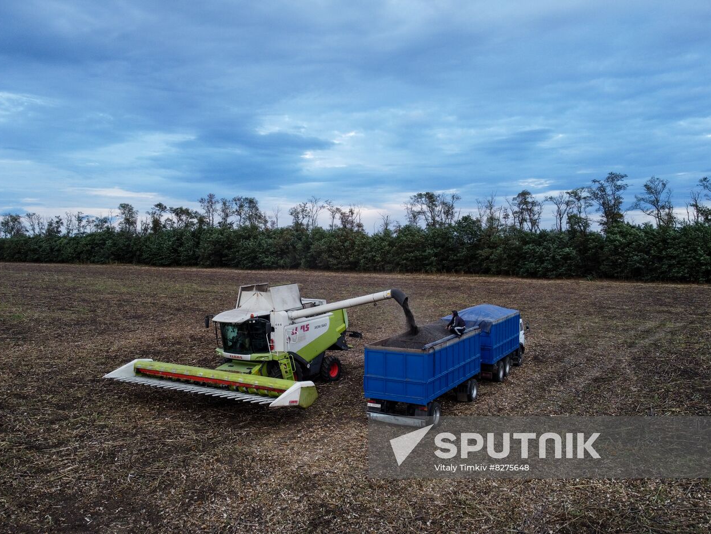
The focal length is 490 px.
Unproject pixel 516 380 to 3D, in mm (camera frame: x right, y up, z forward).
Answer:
(3846, -2707, 11945)

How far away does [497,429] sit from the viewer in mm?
8749

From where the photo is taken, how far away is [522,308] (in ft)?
78.9

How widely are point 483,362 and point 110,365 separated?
31.8 ft

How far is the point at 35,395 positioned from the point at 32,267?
53.5 m

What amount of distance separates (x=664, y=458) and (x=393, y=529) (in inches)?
181

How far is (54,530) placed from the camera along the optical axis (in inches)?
225

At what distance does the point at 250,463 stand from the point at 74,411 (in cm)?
455

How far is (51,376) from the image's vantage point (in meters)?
11.9

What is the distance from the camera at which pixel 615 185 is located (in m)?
51.2

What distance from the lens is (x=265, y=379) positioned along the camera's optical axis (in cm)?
894

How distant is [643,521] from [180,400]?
847cm

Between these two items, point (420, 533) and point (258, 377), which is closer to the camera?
point (420, 533)

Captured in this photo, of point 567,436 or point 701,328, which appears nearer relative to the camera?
point 567,436

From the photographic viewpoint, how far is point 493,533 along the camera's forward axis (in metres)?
5.67

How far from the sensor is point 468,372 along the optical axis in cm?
1012

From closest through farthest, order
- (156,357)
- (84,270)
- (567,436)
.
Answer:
(567,436), (156,357), (84,270)

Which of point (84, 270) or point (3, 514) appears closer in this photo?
point (3, 514)

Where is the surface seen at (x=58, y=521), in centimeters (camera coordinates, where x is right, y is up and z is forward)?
(-362, -310, 592)

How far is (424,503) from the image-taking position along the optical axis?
6305 millimetres

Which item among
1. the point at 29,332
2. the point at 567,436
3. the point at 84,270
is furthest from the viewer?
the point at 84,270

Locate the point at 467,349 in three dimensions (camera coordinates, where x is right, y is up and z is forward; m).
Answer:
(2.23, -1.66, 9.96)

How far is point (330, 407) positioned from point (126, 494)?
14.3 feet
